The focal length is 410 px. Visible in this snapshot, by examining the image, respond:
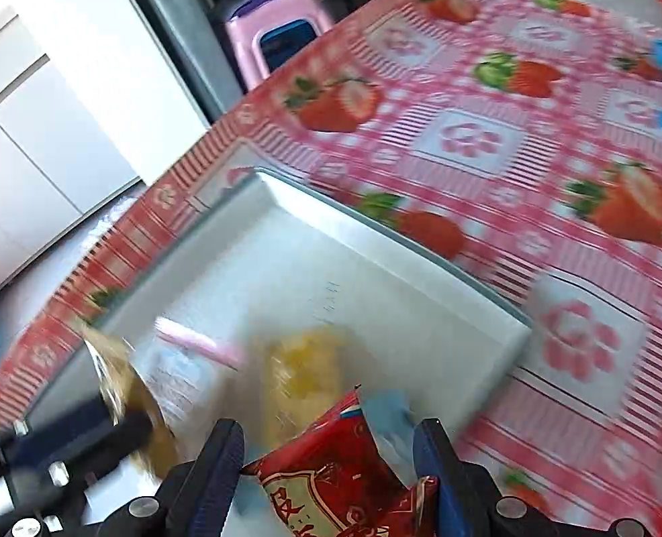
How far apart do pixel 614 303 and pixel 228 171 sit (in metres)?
0.283

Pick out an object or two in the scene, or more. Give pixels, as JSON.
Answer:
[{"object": "glossy red snack pouch", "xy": [364, 514]}]

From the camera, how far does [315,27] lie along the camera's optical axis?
1.057 meters

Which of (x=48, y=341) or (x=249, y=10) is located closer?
(x=48, y=341)

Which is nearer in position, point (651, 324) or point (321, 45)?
point (651, 324)

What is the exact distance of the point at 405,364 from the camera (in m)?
0.206

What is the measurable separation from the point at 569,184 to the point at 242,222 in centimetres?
23.0

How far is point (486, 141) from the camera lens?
0.946ft

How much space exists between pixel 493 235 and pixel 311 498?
19.3 cm

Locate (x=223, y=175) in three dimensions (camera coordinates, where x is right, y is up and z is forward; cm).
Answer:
(-8.4, 7.4, 31.2)

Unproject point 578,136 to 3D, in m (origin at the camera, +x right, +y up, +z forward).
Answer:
(0.191, 0.109, 0.271)

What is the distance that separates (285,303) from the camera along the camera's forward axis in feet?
0.810

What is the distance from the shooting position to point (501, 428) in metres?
0.176

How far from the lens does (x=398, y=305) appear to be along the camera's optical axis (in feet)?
0.744

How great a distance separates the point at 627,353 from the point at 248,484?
208 mm

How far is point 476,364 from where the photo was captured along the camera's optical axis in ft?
0.638

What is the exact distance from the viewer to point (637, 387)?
0.164 metres
